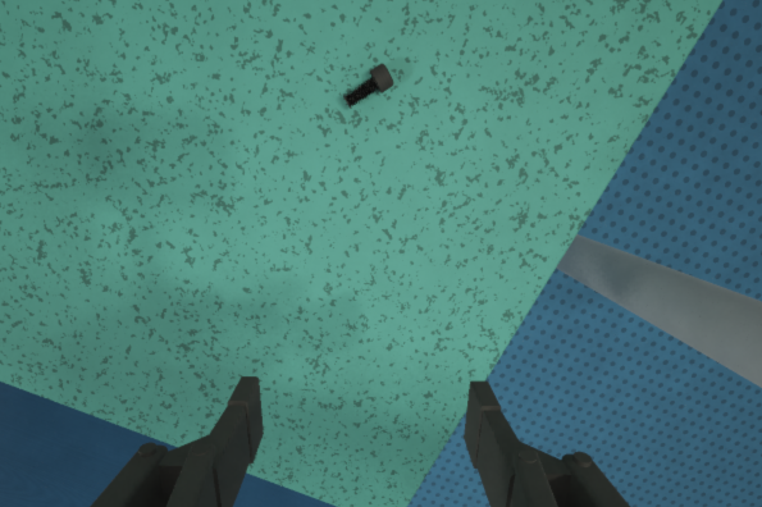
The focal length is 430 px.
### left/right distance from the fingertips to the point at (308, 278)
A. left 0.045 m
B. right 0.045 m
A

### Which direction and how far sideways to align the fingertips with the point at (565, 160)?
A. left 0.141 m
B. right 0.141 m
B

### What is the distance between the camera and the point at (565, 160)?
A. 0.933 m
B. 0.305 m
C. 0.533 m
B

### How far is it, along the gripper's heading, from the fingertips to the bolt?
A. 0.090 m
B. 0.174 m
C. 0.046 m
B

